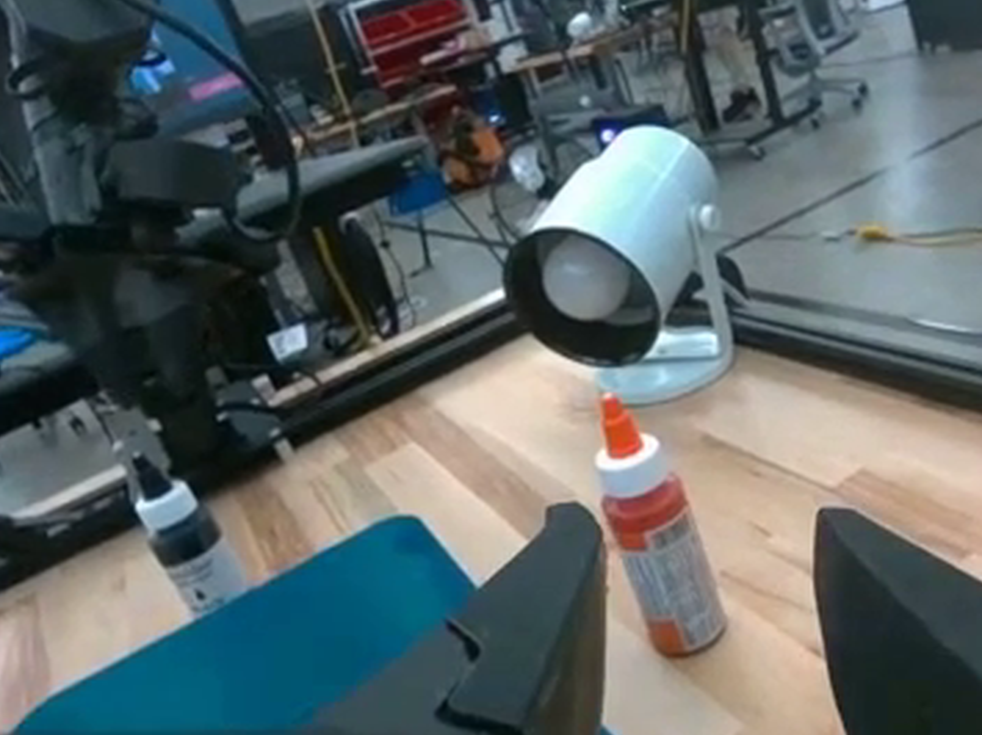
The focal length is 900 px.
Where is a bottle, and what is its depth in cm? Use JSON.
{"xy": [656, 537], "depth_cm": 36.5}
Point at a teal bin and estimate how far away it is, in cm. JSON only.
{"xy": [244, 672], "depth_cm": 42.1}
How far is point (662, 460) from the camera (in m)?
0.363
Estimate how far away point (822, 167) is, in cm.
390.0
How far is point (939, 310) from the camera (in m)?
2.613
